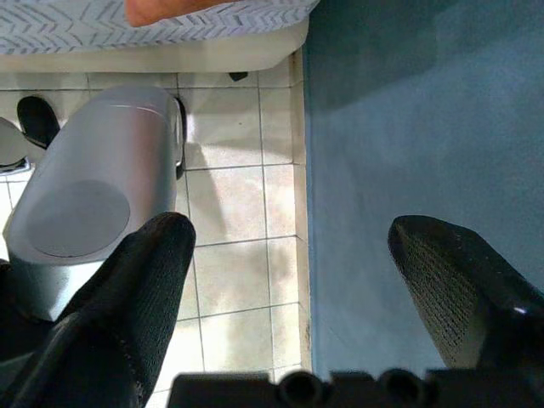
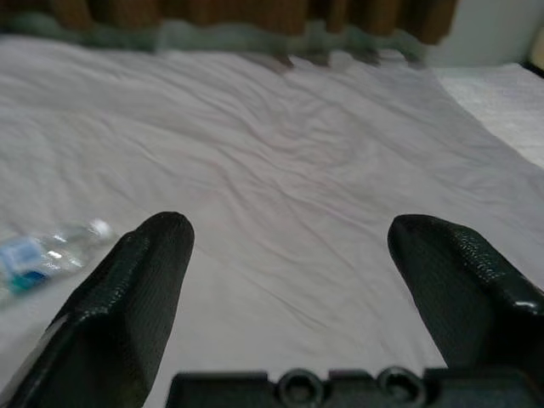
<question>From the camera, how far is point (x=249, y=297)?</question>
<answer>Approximately 38.5 centimeters.</answer>
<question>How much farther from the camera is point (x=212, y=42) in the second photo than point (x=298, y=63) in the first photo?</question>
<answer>21.3 centimeters.</answer>
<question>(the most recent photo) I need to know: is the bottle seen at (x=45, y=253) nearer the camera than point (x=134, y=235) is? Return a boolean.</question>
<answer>False</answer>
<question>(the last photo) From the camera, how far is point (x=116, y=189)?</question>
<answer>Approximately 50.6 centimeters.</answer>
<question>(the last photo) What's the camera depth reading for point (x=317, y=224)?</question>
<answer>Approximately 48.8 centimeters.</answer>
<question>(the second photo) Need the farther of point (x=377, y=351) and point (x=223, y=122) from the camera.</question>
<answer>Point (x=223, y=122).</answer>
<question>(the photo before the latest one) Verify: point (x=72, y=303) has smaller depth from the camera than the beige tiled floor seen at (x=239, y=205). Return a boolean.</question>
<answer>True</answer>
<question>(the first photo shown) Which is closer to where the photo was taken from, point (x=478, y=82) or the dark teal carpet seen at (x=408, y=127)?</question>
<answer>Point (x=478, y=82).</answer>
